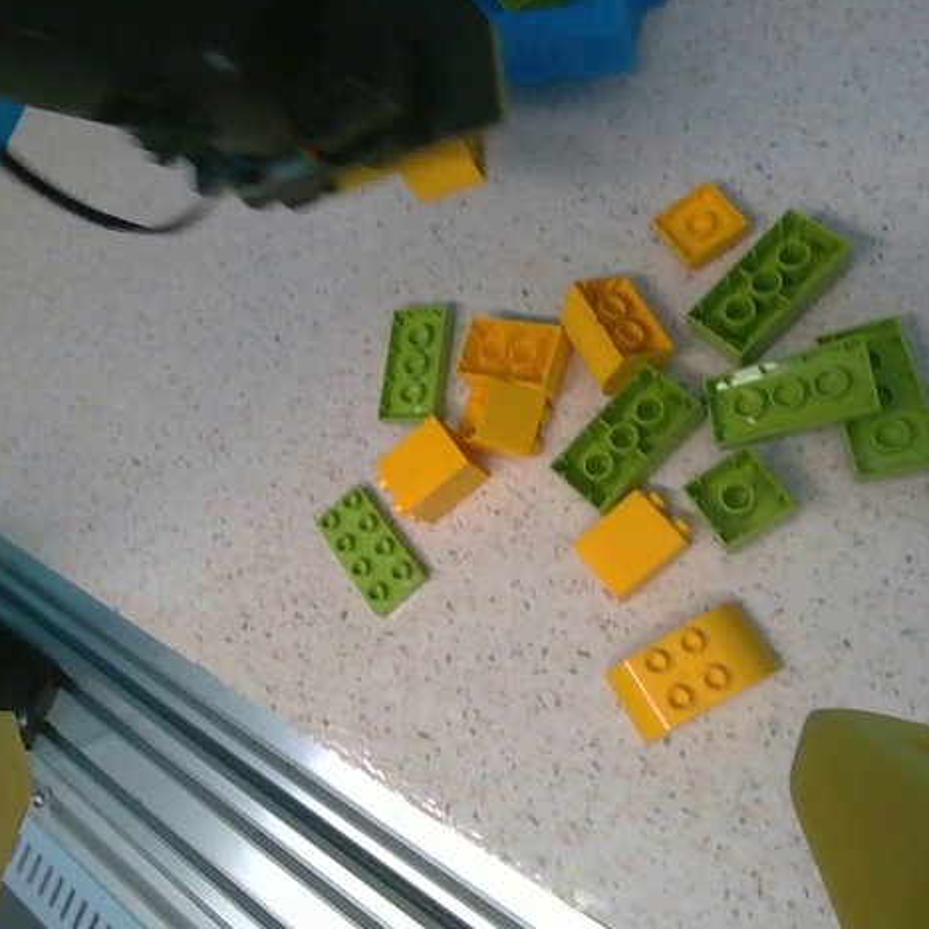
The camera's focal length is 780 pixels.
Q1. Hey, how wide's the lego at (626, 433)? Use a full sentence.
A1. The span of the lego at (626, 433) from edge to edge is 3.5 cm.

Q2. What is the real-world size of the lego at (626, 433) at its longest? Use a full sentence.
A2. In real life, the lego at (626, 433) is about 6.5 cm long.

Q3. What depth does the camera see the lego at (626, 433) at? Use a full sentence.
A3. The camera is separated from the lego at (626, 433) by 34.8 cm.

